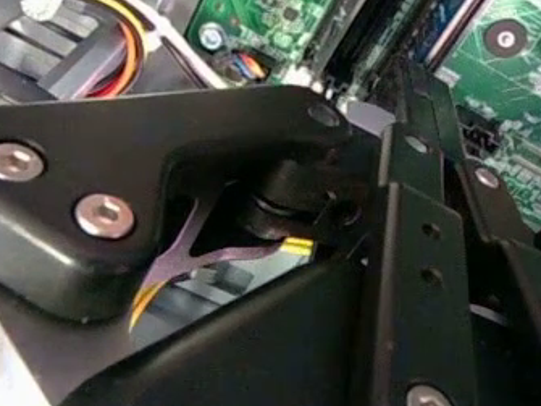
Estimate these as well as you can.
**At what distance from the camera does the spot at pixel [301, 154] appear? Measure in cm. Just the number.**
11.1

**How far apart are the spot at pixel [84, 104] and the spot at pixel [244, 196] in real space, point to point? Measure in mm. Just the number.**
32

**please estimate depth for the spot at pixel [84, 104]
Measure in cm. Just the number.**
9.4

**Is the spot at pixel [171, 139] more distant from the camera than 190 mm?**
No

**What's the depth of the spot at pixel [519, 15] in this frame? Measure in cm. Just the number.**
16.8

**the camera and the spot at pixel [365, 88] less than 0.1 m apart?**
No

